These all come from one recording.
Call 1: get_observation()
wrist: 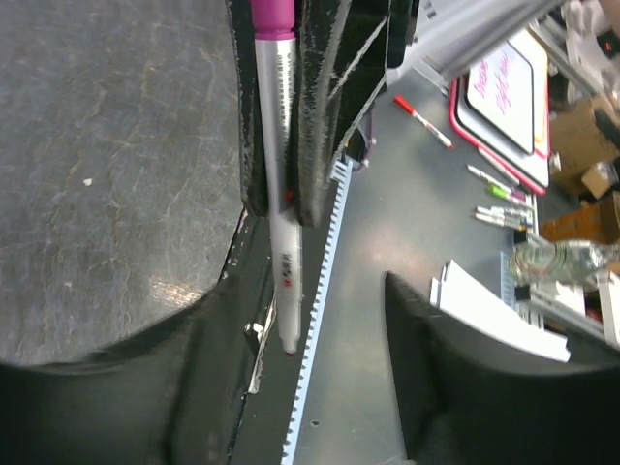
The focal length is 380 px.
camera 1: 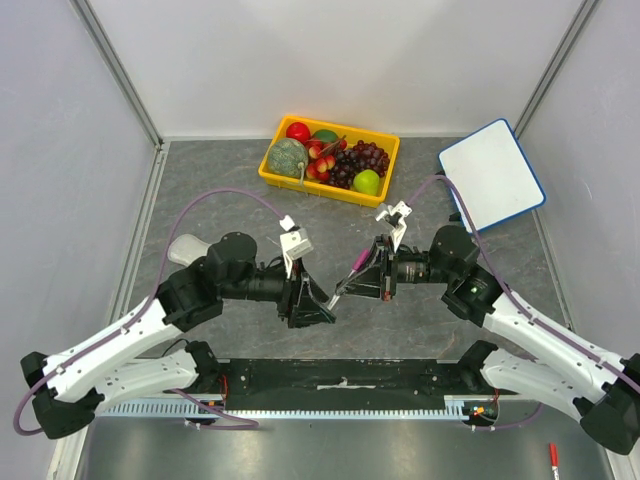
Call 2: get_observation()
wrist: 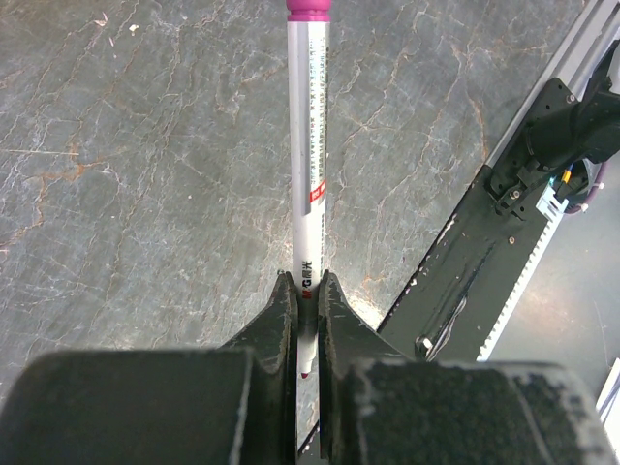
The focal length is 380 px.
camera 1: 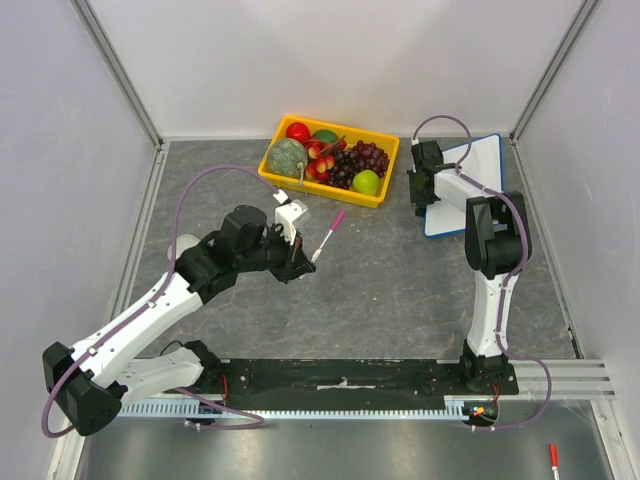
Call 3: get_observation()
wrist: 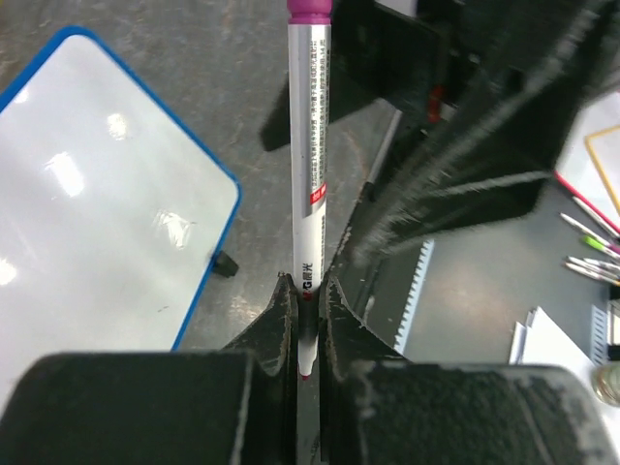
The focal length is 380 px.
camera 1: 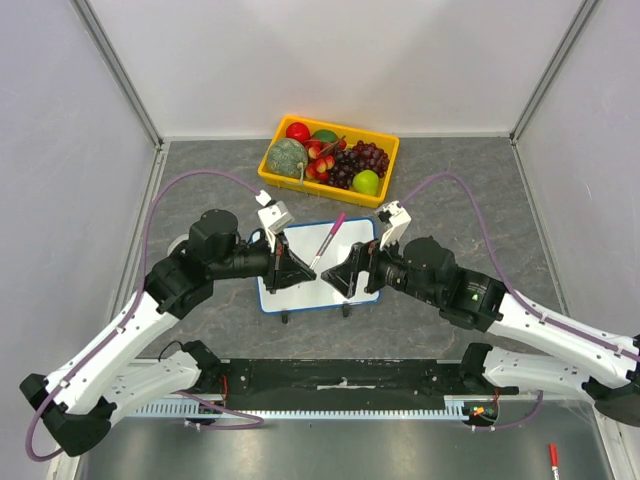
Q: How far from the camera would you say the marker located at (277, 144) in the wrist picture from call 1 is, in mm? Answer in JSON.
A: {"estimate_mm": 114}
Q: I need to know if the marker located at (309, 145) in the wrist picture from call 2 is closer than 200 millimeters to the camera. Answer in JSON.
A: {"estimate": true}
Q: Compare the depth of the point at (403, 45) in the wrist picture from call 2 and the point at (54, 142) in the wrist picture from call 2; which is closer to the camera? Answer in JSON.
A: {"estimate": "point at (54, 142) in the wrist picture from call 2"}
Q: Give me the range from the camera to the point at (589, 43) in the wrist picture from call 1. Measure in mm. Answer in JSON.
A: {"estimate_mm": 1135}
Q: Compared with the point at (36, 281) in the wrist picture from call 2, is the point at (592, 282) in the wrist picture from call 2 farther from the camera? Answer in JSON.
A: {"estimate": true}
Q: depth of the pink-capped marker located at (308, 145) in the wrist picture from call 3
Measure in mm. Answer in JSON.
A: {"estimate_mm": 106}
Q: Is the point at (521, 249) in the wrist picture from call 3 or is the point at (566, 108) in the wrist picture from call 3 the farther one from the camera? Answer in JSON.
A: {"estimate": "point at (521, 249) in the wrist picture from call 3"}
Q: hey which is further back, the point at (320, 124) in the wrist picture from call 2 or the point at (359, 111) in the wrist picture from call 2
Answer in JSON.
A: {"estimate": "point at (359, 111) in the wrist picture from call 2"}
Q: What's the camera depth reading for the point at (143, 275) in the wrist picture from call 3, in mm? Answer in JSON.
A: {"estimate_mm": 320}
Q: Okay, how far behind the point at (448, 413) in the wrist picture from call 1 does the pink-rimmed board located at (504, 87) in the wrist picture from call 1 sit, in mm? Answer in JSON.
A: {"estimate_mm": 772}
